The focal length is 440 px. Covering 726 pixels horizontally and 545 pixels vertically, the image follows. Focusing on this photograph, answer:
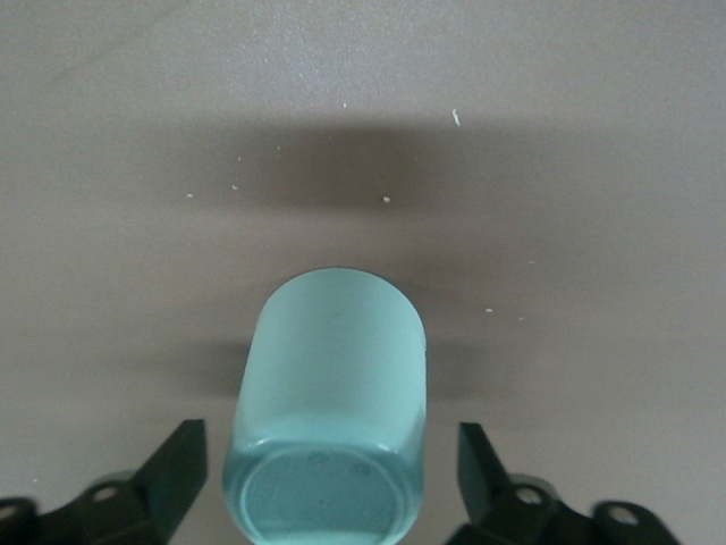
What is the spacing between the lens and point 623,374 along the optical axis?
0.656 feet

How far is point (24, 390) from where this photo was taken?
204 mm

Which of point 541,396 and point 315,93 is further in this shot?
point 541,396

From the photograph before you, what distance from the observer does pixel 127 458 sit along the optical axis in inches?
8.64

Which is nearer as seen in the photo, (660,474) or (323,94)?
(323,94)

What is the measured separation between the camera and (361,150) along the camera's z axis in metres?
0.164

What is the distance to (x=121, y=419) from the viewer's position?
211 mm

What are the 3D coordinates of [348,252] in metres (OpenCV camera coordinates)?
(-0.007, -0.009, 0.179)

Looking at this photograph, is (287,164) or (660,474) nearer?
(287,164)

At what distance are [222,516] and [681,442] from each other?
0.783 ft

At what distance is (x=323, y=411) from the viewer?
114mm

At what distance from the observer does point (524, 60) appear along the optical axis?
0.152 metres

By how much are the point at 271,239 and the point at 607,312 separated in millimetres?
146

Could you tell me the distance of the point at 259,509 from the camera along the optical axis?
0.386 ft

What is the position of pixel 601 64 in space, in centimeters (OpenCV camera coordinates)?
(8.2, -7.3, 15.2)

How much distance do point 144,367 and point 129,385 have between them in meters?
0.013

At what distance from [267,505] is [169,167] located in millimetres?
124

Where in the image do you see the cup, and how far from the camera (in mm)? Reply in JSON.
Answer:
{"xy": [328, 414], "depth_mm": 113}
